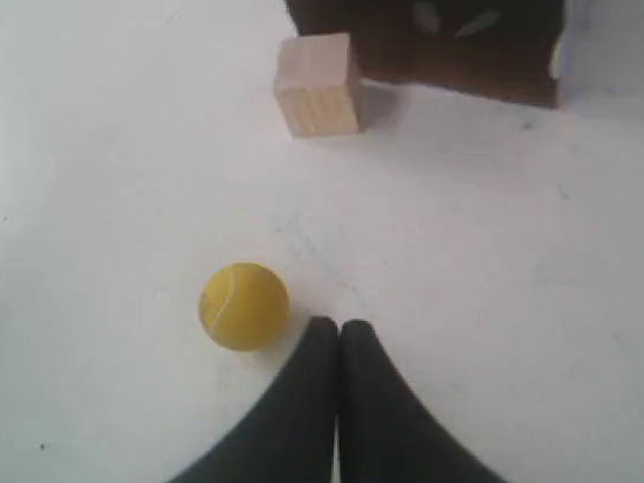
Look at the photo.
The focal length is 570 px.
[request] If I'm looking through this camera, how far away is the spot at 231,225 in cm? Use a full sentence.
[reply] From the viewpoint of this photo, the spot at 231,225 is 46.3 cm away.
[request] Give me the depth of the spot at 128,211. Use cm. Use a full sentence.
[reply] The distance between the lens and the spot at 128,211 is 49.3 cm.
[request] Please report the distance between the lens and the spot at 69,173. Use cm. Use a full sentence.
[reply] The scene depth at the spot at 69,173 is 53.0 cm.
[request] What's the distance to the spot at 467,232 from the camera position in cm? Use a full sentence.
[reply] The depth of the spot at 467,232 is 41.5 cm.
